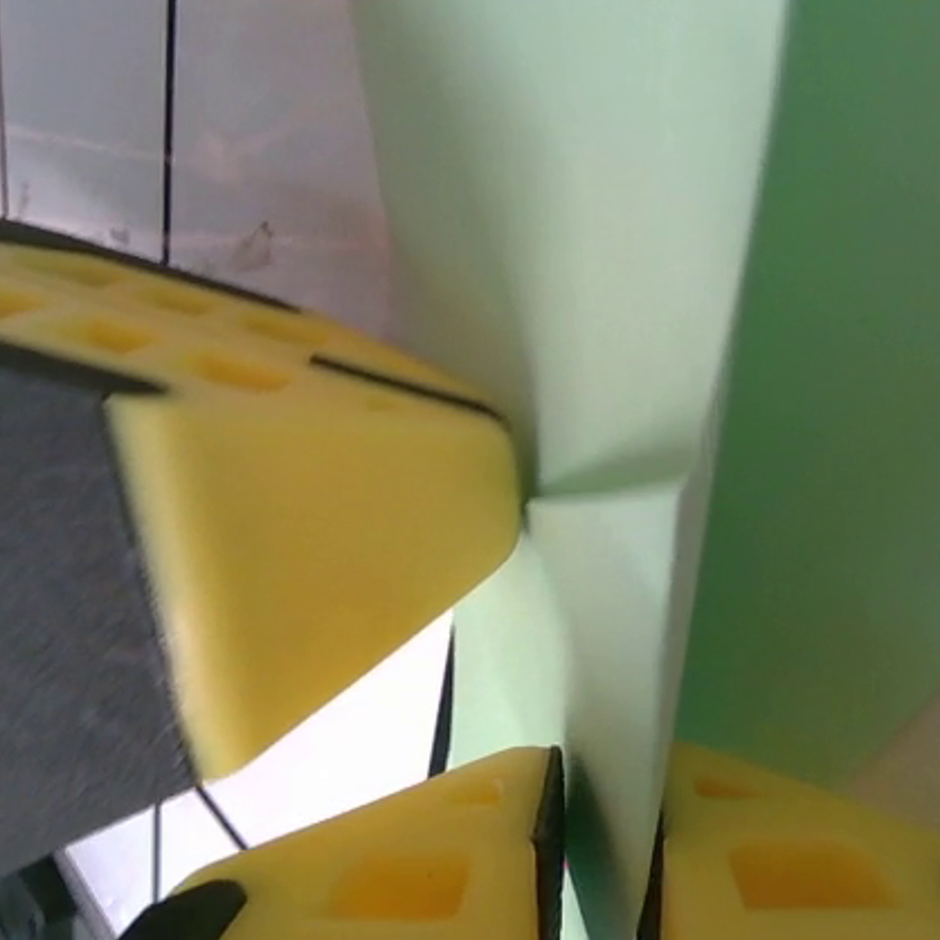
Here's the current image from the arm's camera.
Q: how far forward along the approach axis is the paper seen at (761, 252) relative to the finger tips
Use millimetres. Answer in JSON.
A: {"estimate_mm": 16}
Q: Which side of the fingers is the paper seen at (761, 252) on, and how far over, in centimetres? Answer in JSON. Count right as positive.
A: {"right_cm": 1.5}
